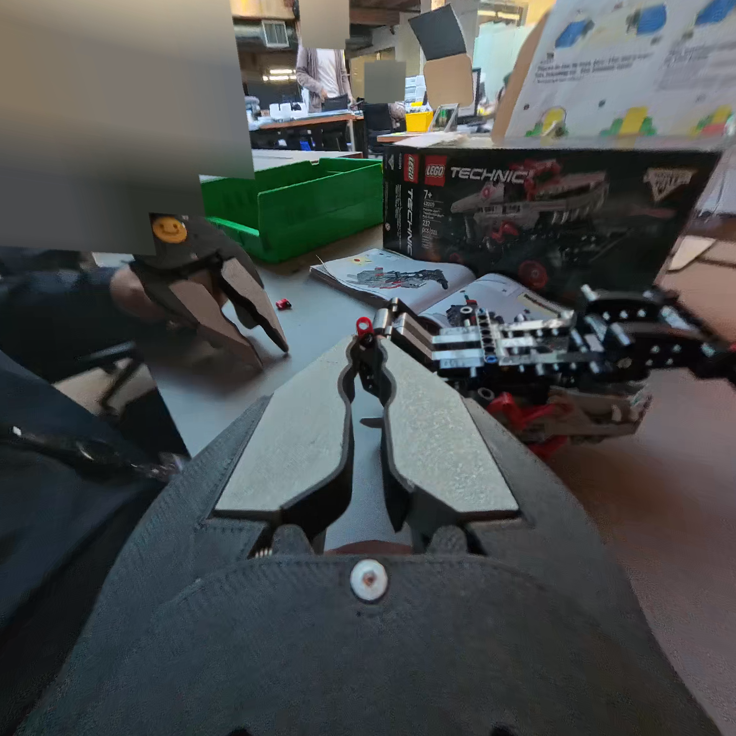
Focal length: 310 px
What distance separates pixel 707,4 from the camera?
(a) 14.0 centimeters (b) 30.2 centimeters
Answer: b
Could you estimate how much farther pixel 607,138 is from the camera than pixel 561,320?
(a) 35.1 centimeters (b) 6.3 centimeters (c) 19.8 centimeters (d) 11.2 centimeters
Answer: d
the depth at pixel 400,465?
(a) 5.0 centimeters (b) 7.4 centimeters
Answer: b
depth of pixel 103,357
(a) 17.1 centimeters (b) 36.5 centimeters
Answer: b
